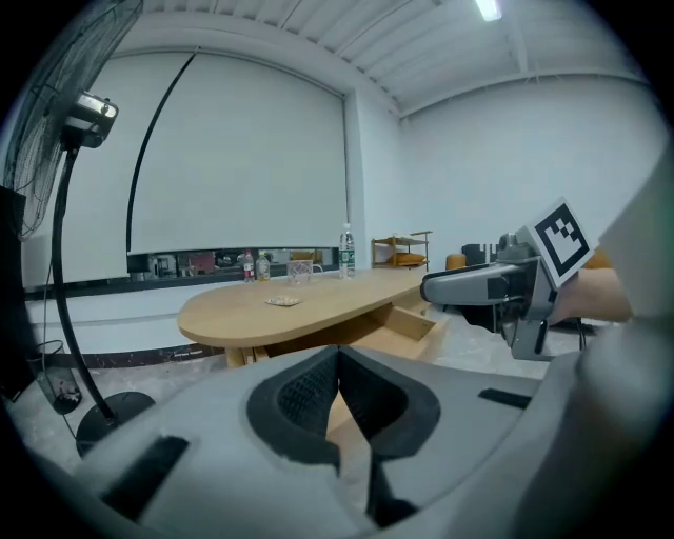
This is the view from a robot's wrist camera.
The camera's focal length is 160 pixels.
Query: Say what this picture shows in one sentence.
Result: The picture is a fisheye view over a gripper's jaws toward a wooden table with bottles on it and an open drawer, in a room with a standing fan and covered windows.
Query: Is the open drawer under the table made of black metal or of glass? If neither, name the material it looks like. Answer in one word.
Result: Wood
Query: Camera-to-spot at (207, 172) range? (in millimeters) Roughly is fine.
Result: approx. 791 mm
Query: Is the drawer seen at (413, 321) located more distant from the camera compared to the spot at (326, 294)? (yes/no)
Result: no
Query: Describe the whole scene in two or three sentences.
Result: A light wooden table with a rounded end stands in a white-walled room, with bottles and a few other items on top and a drawer pulled open beneath it. A standing fan is on the left in front of large windows covered by pale blinds, and a small wooden shelf is in the background. Grey gripper jaws fill the foreground, and another grey device with a black-and-white square marker is on the right near someone's arm.
